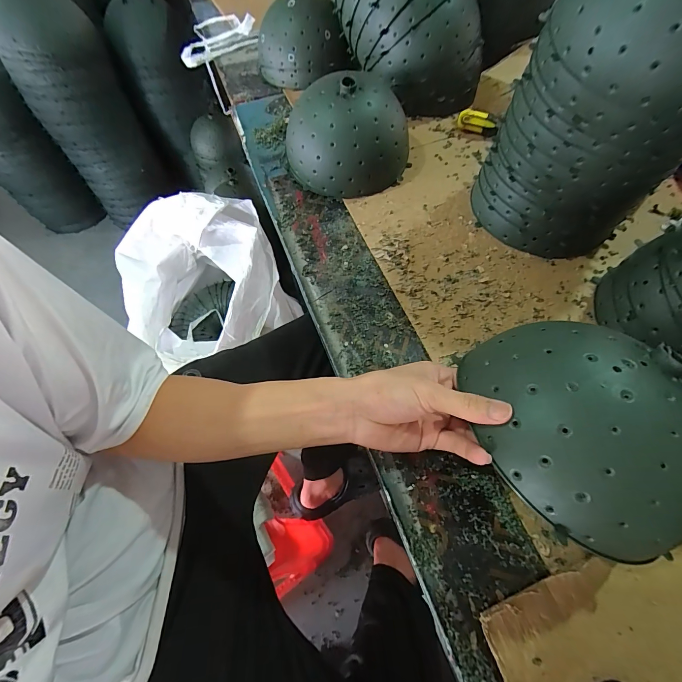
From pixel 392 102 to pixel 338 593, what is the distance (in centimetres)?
113.4

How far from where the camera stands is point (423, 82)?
23.38 inches

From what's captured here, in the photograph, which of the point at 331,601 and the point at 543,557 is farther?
the point at 331,601

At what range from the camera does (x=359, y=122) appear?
0.48 m

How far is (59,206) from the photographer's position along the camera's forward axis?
1602 mm

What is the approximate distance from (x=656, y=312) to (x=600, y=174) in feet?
0.53

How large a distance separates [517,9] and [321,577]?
4.437 ft

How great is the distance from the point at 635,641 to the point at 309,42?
0.98 meters

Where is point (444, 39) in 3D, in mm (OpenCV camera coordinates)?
(169, -491, 543)

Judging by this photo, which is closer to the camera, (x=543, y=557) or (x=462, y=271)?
(x=543, y=557)

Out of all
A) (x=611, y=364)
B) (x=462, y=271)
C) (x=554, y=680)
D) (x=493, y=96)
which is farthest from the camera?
(x=493, y=96)

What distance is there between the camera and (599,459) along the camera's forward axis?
21.6 centimetres

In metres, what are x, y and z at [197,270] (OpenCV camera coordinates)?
(-0.505, -0.248, 1.171)

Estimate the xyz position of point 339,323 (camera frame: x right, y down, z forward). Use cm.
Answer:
(-0.2, -2.3, 44.6)

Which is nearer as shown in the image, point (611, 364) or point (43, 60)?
point (611, 364)

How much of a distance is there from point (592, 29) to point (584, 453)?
0.36m

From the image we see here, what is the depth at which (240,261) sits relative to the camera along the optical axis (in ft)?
3.29

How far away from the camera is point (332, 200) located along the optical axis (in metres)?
0.56

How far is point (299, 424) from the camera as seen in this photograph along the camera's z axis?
11.39 inches

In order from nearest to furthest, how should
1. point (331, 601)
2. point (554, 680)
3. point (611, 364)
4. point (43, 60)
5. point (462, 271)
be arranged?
point (611, 364)
point (554, 680)
point (462, 271)
point (331, 601)
point (43, 60)

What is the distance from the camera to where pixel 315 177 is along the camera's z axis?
0.54 metres

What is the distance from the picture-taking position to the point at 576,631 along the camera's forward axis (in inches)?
11.40

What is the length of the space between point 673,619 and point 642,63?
478 millimetres
